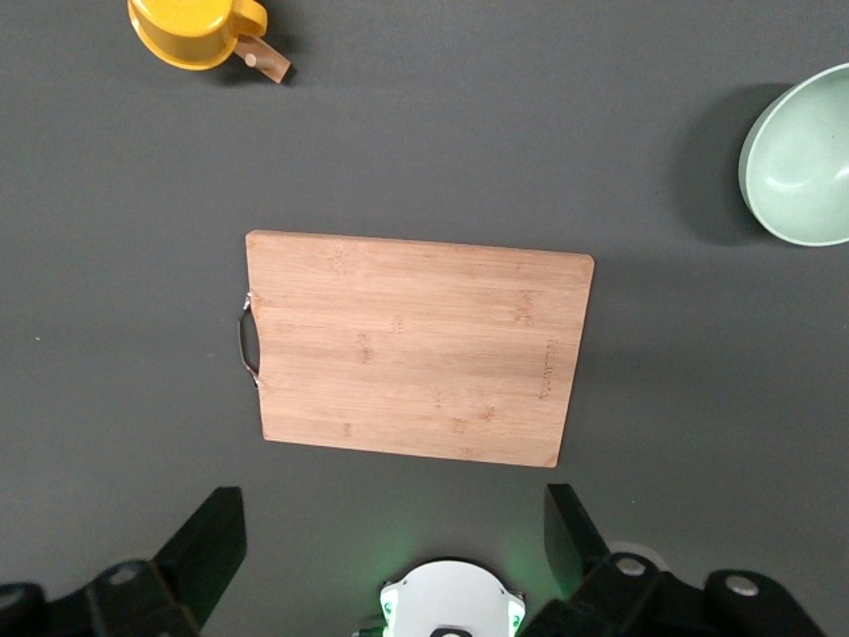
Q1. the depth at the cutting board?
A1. Looks like 20.5 inches.

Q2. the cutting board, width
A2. About 12.8 inches, judging by the image.

